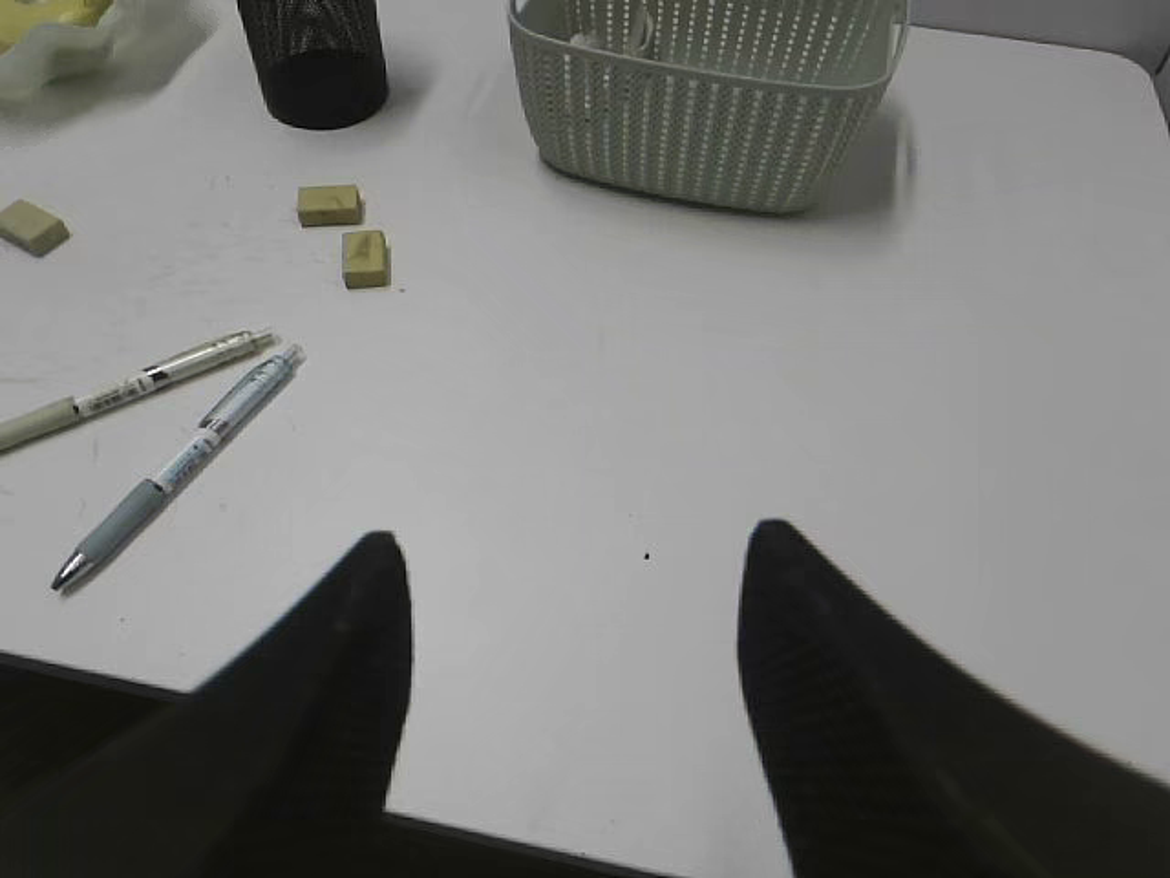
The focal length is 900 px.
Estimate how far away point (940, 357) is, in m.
0.446
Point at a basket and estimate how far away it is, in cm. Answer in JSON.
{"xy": [702, 110], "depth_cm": 45.4}
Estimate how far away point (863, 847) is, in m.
0.079
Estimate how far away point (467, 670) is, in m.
0.344
